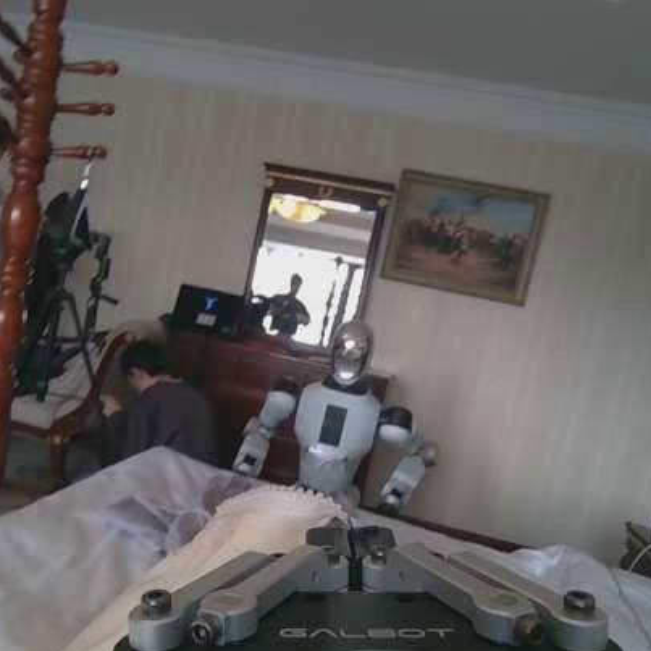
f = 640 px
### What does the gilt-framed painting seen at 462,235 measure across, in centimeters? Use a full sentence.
Edge to edge, the gilt-framed painting seen at 462,235 spans 78.9 cm.

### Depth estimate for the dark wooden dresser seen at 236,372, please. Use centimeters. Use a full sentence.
Seen from the camera, the dark wooden dresser seen at 236,372 lies at a depth of 326.2 cm.

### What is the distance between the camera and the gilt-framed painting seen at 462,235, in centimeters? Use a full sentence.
The gilt-framed painting seen at 462,235 is at a depth of 347.2 cm.

